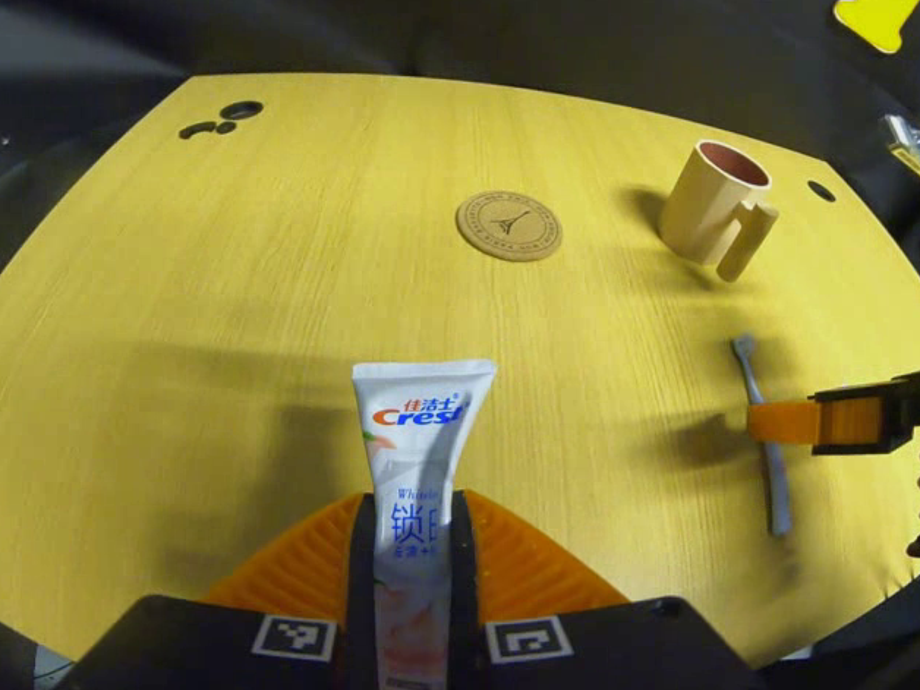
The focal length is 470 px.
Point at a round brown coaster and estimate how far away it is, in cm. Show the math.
Pixel: (509, 226)
Edge pixels: (456, 217), (561, 235)
Size in the image = √((561 − 456)² + (235 − 217)²) = 107 px
Physical size ≈ 9.3 cm
Depth = focal length × physical size / size in the image = 470 × 9.3 / 107 = 40.9 cm
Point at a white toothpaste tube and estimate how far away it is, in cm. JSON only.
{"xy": [418, 444], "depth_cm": 13.6}
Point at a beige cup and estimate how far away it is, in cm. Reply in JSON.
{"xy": [714, 202], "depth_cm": 33.3}
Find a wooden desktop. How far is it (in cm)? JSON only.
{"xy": [186, 342], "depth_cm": 27.6}
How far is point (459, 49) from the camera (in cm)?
53.6
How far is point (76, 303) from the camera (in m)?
0.28
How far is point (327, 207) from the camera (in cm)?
38.5
